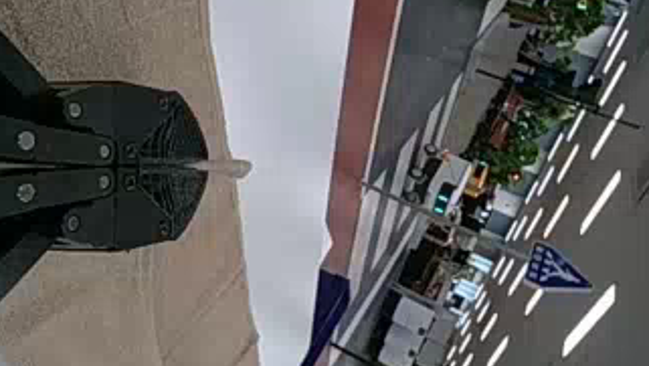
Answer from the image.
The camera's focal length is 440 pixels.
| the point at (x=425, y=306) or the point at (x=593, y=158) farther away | the point at (x=425, y=306) |
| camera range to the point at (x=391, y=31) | 3.0 metres |
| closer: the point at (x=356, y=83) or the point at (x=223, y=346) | the point at (x=223, y=346) |
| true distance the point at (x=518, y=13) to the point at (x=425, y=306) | 6.0 metres |
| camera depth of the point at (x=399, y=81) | 3.7 metres |
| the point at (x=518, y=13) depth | 7.5 metres |
